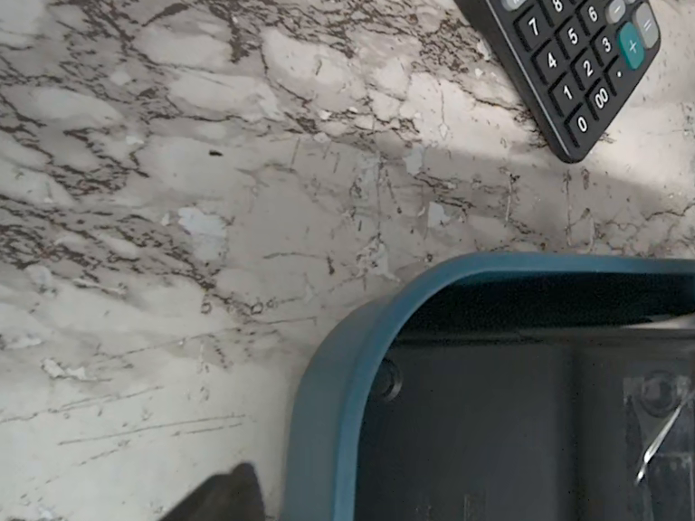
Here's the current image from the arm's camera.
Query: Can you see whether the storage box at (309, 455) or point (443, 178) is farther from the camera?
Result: Point (443, 178)
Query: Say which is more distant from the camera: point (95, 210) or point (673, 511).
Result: Point (95, 210)
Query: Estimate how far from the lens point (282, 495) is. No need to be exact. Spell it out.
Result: Two hundred twenty-two millimetres
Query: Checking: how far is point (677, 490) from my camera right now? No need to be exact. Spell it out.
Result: One hundred sixty-three millimetres
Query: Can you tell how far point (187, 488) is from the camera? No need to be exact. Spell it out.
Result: Two hundred eleven millimetres
